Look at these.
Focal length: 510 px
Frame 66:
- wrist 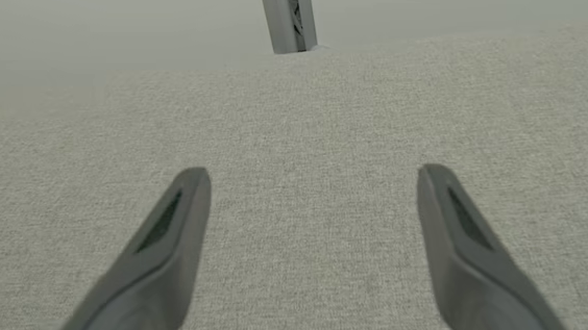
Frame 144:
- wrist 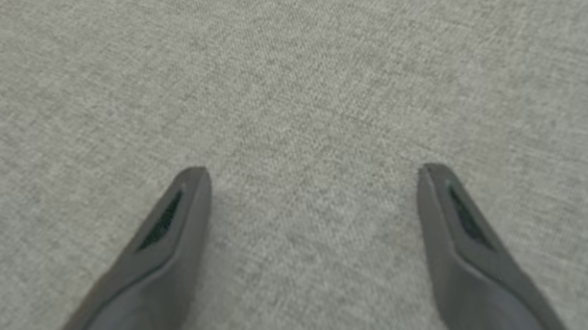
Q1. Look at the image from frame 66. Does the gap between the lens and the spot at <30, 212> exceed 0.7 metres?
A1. nope

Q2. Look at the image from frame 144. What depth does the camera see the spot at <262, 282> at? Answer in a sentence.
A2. Along the camera's viewing axis, the spot at <262, 282> is 0.092 metres out.

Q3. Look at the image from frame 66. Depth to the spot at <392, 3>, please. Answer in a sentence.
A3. Along the camera's viewing axis, the spot at <392, 3> is 0.676 metres out.

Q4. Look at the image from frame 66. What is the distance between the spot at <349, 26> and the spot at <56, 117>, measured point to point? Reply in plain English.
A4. Straight-line distance, the spot at <349, 26> to the spot at <56, 117>: 0.436 metres.

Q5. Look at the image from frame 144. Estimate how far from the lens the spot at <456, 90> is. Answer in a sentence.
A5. The camera's distance to the spot at <456, 90> comes out to 0.112 metres.

